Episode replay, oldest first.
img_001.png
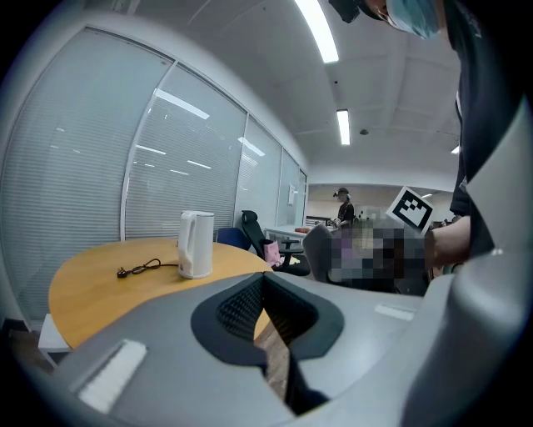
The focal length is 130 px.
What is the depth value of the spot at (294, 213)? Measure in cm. From where the picture was taken, the spot at (294, 213) is about 321 centimeters away.
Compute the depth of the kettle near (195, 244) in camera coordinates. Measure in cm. The camera is separated from the kettle near (195, 244) by 41 centimeters.
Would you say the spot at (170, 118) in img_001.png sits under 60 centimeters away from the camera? no
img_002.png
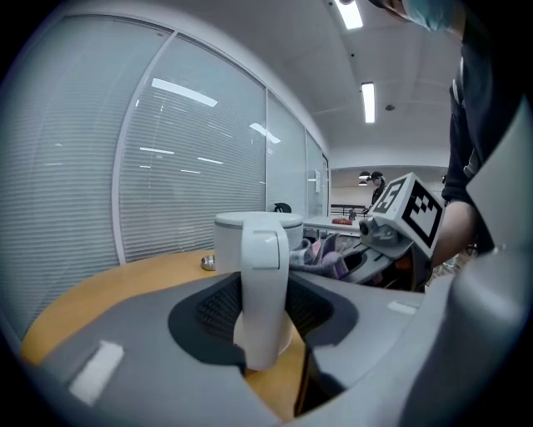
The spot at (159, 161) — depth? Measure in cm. From where the picture was taken, the spot at (159, 161) is about 52 centimeters away.
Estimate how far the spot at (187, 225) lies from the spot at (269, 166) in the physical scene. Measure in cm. Going straight from the spot at (269, 166) to the spot at (187, 225) covers 91 centimeters.
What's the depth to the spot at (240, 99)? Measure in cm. Looking through the camera, the spot at (240, 99) is about 87 centimeters away.
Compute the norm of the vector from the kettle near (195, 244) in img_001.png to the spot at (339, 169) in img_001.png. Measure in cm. The straight-line distance between the kettle near (195, 244) in img_001.png and the spot at (339, 169) in img_001.png is 455 centimeters.
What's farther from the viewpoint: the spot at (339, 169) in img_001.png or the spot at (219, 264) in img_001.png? Depth comparison of the spot at (339, 169) in img_001.png and the spot at (219, 264) in img_001.png: the farther is the spot at (339, 169) in img_001.png.
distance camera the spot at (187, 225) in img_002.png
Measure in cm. The range from the camera to the spot at (187, 225) in img_002.png is 67 centimeters.
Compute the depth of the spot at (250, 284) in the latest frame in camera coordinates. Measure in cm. The spot at (250, 284) in the latest frame is at a depth of 9 centimeters.
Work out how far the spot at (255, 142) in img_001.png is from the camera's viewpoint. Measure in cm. Measured from the camera, the spot at (255, 142) in img_001.png is 167 centimeters away.
